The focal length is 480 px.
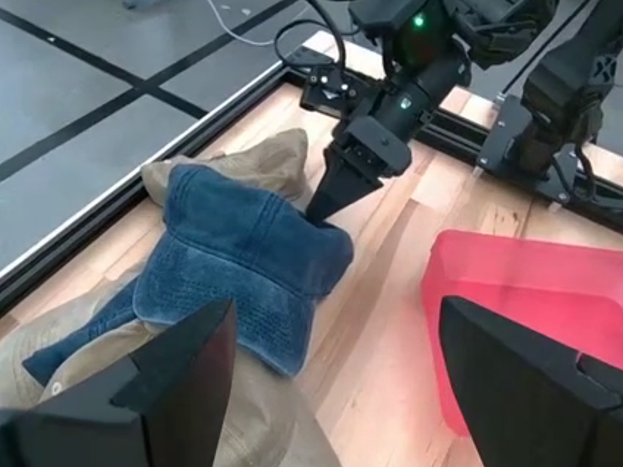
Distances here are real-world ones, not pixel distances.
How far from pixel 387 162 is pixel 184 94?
6.511 feet

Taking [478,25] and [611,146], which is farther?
[611,146]

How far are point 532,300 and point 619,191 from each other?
0.840 ft

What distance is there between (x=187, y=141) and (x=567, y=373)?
571 millimetres

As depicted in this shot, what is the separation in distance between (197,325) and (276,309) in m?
0.27

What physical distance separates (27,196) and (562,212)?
1676 mm

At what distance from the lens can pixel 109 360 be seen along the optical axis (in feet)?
1.02

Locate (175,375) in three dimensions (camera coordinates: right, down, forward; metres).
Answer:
(-0.020, 0.021, 0.068)

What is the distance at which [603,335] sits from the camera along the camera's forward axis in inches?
20.14

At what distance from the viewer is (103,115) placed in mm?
1989

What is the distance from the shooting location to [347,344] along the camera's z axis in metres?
0.45

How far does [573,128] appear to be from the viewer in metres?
0.57

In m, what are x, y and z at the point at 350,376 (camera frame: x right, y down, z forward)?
(0.035, 0.130, 0.430)

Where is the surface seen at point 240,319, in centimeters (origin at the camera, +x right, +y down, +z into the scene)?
(-5.1, 6.1, 33.5)

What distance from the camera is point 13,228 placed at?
1.55 m

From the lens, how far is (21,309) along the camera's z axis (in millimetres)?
419

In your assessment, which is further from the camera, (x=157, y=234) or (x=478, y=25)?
(x=157, y=234)

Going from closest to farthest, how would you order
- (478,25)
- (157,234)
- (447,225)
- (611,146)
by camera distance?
(478,25), (157,234), (447,225), (611,146)

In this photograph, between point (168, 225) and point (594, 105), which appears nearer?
point (168, 225)

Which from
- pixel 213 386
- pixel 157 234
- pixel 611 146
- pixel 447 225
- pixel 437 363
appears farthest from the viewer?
pixel 611 146

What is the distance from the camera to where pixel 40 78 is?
2.08 metres

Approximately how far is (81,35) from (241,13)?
88.8 centimetres

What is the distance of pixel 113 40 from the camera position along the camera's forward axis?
235.2 centimetres
